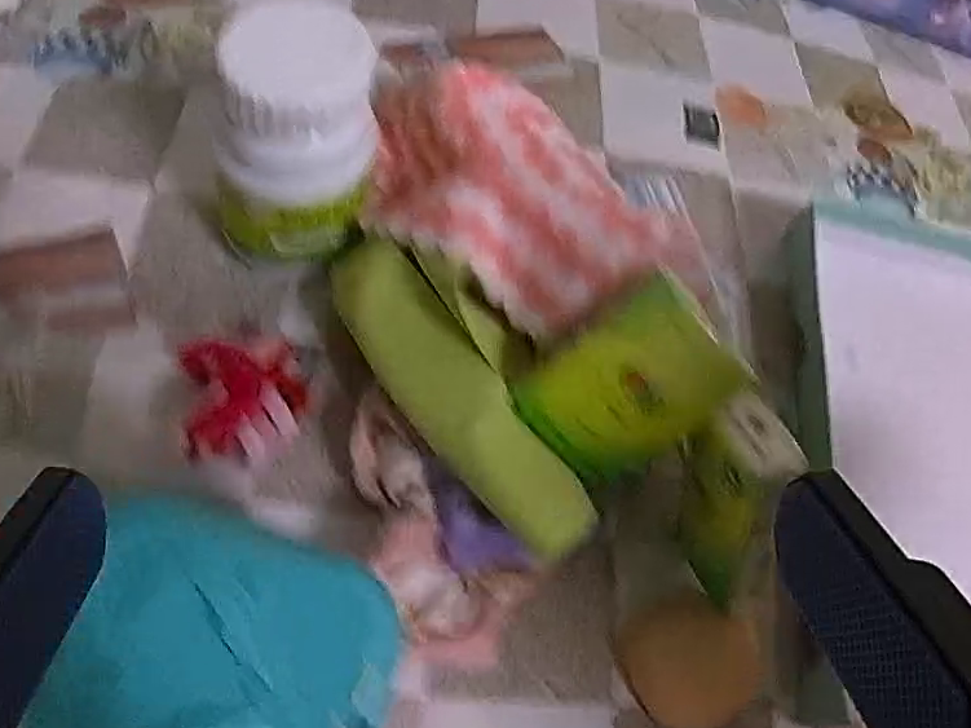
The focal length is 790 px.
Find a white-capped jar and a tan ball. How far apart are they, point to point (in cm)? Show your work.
White-capped jar: pixel (298, 62), depth ≈ 24.0 cm
Tan ball: pixel (685, 658), depth ≈ 24.2 cm
Offset in the image plane ≈ 24.0 cm
Depth offset = 24.2 − 24.0 = 0.2 cm
Distance = √(offset in the image plane² + depth offset²) = √(24.0² + 0.2²) = 24.0 cm
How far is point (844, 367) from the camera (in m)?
0.327
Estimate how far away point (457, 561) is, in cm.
23.7
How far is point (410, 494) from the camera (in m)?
0.250
